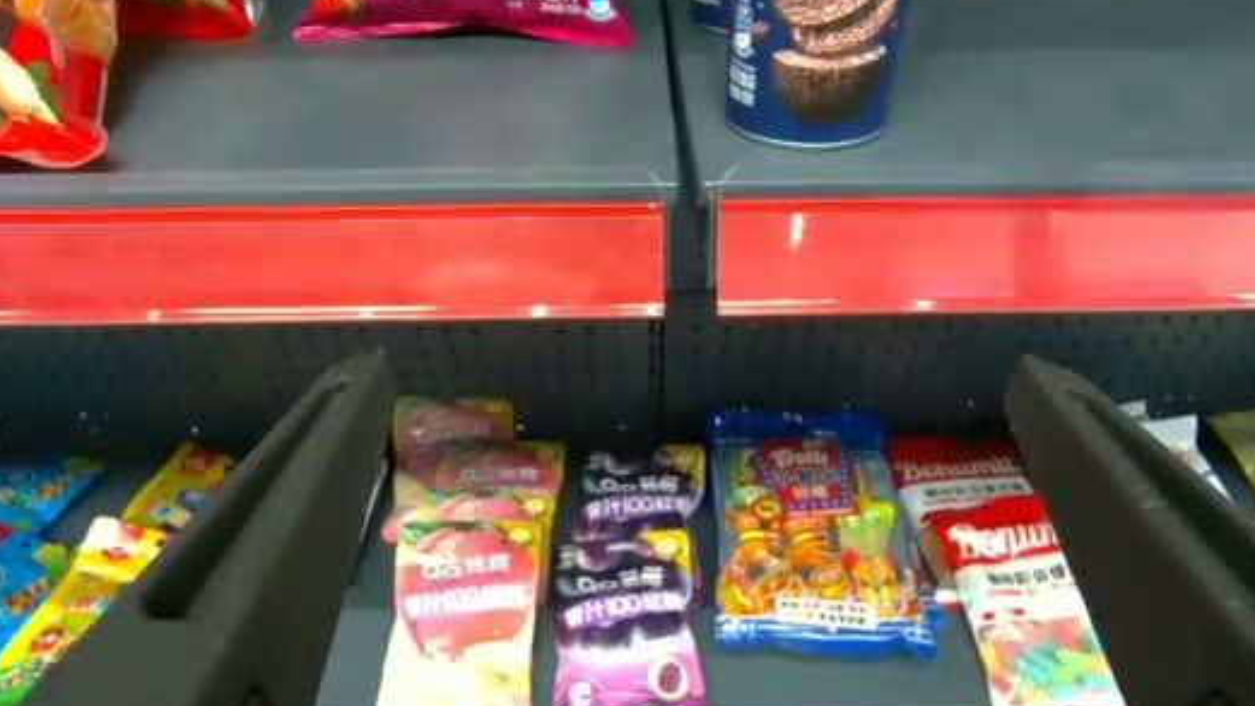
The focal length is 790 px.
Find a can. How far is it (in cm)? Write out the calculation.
Position in the image: (817, 27)
Opposite edges: (728, 57), (897, 57)
Apparent span = 897 - 728 = 169 px
True span ~ 6.1 cm
Depth = focal length * true span / apparent span = 790 * 6.1 / 169 = 28.5 cm
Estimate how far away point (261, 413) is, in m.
0.722
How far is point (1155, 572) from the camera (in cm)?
8.9
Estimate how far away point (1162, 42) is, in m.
0.387
